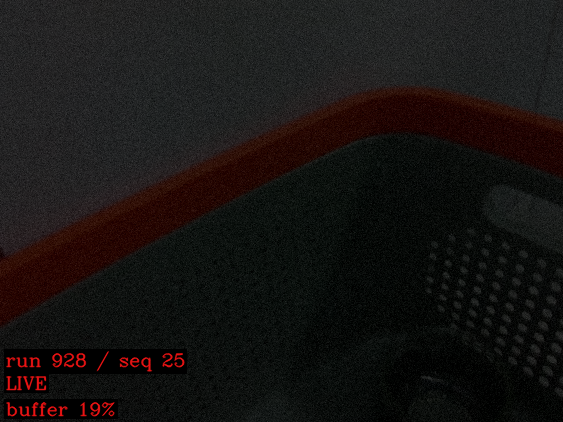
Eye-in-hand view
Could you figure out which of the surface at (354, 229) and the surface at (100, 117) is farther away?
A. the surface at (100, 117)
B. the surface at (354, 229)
B. the surface at (354, 229)
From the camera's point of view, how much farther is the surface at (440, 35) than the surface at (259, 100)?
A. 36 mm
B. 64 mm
B. 64 mm
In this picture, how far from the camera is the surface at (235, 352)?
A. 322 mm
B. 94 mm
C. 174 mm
A. 322 mm
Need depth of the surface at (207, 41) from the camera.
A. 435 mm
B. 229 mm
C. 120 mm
B. 229 mm
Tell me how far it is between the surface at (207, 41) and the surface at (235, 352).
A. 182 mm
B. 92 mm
A. 182 mm
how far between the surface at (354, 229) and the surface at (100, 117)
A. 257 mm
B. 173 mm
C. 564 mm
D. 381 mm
B. 173 mm
